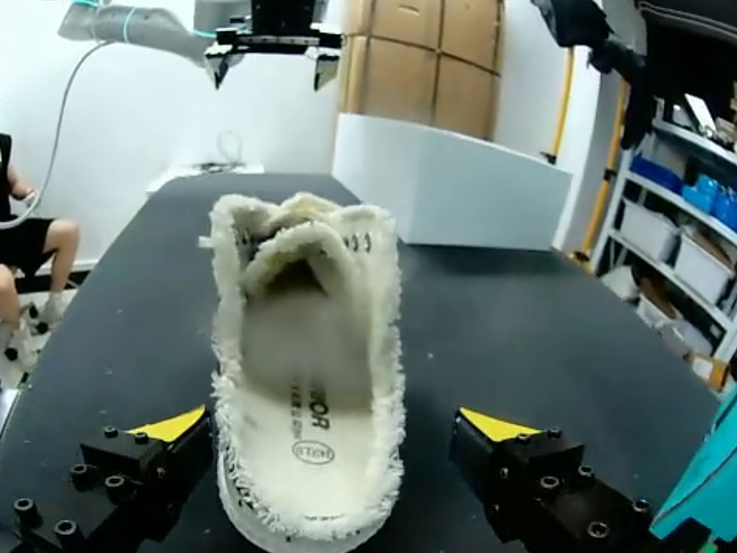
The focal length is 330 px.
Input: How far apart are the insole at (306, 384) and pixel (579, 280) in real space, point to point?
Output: around 45.1cm
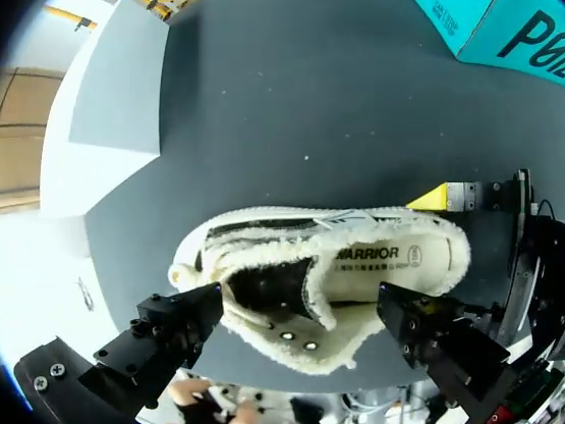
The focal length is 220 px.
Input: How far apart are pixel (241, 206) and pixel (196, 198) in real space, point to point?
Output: around 6.2cm
